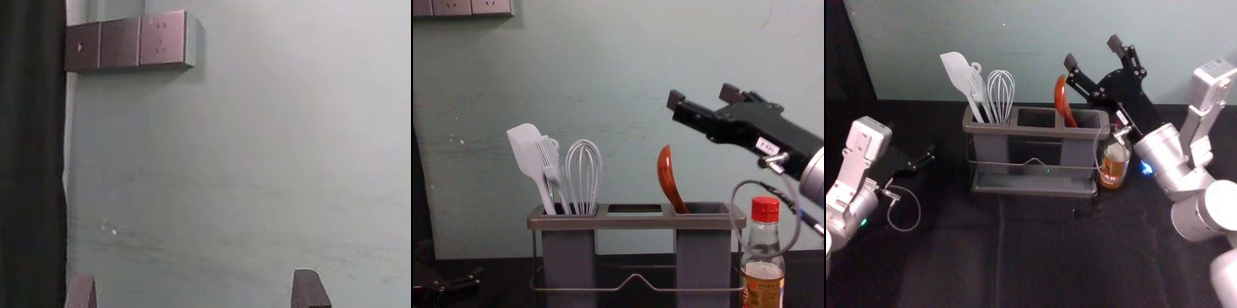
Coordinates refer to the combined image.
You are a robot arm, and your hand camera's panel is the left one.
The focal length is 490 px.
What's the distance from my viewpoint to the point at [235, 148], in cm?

77.1 centimetres

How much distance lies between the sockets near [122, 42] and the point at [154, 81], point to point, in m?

0.086 metres

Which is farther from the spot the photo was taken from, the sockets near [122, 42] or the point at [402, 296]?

The sockets near [122, 42]

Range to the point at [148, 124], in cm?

84.4 centimetres

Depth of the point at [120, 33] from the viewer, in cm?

81.5 centimetres

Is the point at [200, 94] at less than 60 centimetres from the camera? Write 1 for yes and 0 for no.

0

